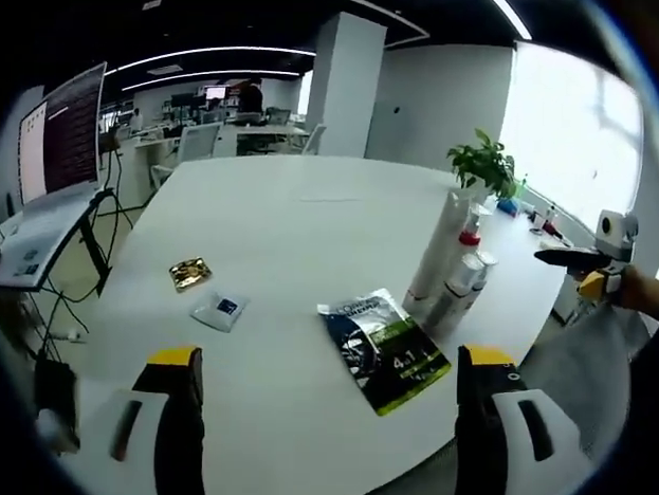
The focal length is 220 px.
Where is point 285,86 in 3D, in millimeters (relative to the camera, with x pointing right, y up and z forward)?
(-1134, 4085, 4517)

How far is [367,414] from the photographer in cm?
17.8

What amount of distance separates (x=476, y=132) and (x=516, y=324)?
1.023 meters

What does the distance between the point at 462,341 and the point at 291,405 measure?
9.69 inches

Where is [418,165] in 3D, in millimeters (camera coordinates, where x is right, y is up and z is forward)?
(1317, 1219, 2983)

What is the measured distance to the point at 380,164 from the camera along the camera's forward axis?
1.171m

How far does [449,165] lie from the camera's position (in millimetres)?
2519

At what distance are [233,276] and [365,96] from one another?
3226mm

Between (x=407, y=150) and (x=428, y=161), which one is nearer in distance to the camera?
(x=428, y=161)

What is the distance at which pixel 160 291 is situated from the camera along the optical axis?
261 millimetres

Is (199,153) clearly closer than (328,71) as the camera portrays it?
Yes

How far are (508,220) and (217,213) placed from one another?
3.894 feet

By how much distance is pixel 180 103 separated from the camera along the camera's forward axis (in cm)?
324.6

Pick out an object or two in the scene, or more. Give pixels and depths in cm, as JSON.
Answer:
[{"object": "white desk", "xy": [285, 238], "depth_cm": 42.4}]

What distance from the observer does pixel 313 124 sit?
9.407ft

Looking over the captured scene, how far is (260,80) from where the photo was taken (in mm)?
4147

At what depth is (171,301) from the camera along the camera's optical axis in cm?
25.2

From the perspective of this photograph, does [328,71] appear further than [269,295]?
Yes
